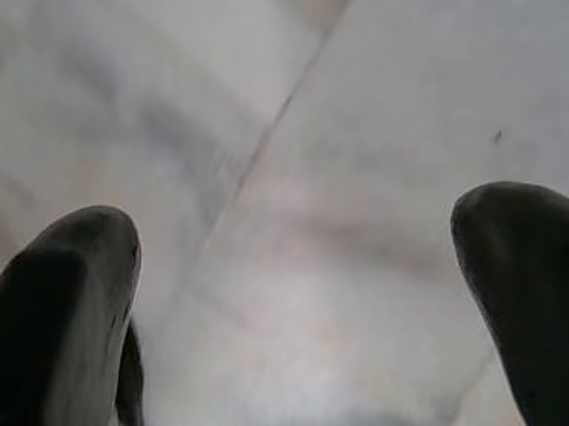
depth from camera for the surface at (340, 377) The camera is 66.9 centimeters from the surface at (340, 377).
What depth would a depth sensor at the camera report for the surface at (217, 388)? 65.2 centimeters.
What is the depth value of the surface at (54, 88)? It's roughly 63.0 centimeters from the lens.
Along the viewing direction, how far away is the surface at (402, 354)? Somewhere near 67.7 centimeters.
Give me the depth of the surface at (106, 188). Maybe 63.7 centimeters.
